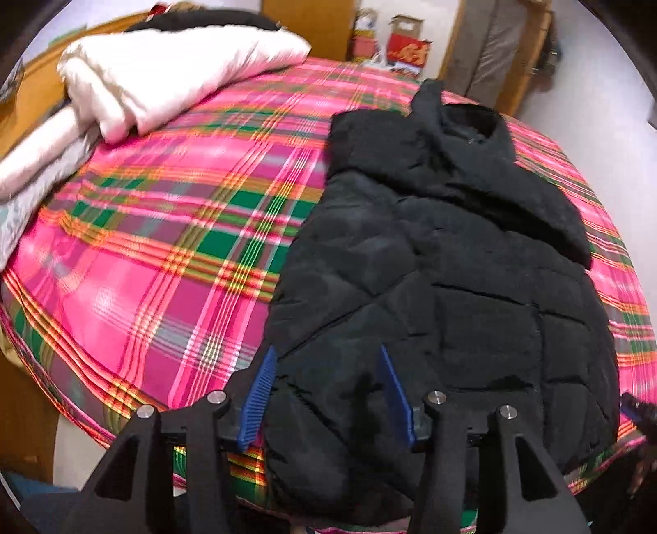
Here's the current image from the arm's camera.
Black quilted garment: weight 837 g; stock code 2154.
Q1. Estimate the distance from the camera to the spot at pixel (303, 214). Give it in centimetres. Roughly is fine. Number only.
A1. 27

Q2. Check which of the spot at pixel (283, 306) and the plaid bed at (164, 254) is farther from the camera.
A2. plaid bed at (164, 254)

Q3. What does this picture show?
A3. A black quilted garment is laid out on a bed with a colourful plaid cover, with dark gripper jaws with blue pads in front of it.

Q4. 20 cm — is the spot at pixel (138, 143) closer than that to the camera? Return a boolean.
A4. False

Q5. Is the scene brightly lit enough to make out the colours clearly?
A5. Yes, the lighting is bright enough for the colours to show clearly.

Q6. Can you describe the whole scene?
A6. A bed covered in a pink, green and yellow plaid fabric fills most of the view, with a black puffy garment spread on it and white bedding bunched up at the upper left. Black gripper parts with blue pads reach in from the bottom edge. In the background there are pale walls, wooden furniture and a few boxes, one of them red.

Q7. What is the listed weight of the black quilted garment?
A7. Its listed weight is 837 g.

